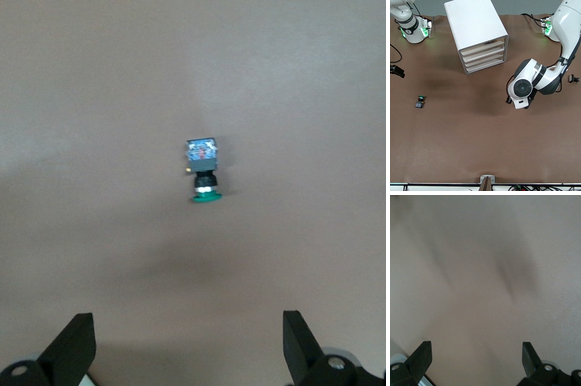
Ignoring sideways offset, the button at (202, 172) is ahead of the fingertips along the tool axis by 9 in.
In the gripper's frame, the button at (202, 172)'s up/down displacement from the approach line is 3 in up.
